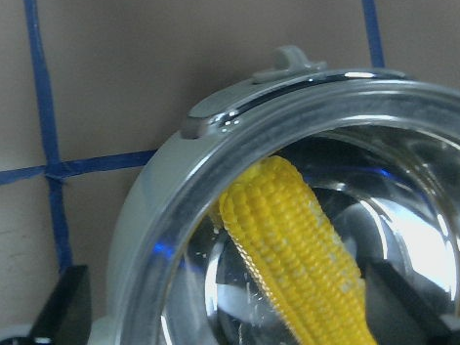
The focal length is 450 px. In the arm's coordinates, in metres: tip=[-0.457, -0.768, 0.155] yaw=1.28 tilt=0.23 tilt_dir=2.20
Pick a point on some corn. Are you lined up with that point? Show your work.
Corn: at (298, 261)
Spot straight below the gripper: (178, 210)
Offset right in the picture ≈ 0.050 m
Offset up in the picture ≈ -0.014 m
Picture right, in the arm's axes = (cos(yaw), sin(yaw)) = (cos(1.28), sin(1.28)) = (0.287, 0.958)
Picture up, in the arm's axes = (-sin(yaw), cos(yaw)) = (-0.958, 0.287)
Move = offset right × picture right + offset up × picture up = 0.050 × (0.287, 0.958) + (-0.014) × (-0.958, 0.287) = (0.028, 0.044) m
New position = tip + move = (-0.457, -0.768) + (0.028, 0.044) = (-0.429, -0.724) m
Length of the move = √(0.028² + 0.044²) = 0.052 m
Lined up (within 0.02 m)? 0.052 ≥ 0.02, so no
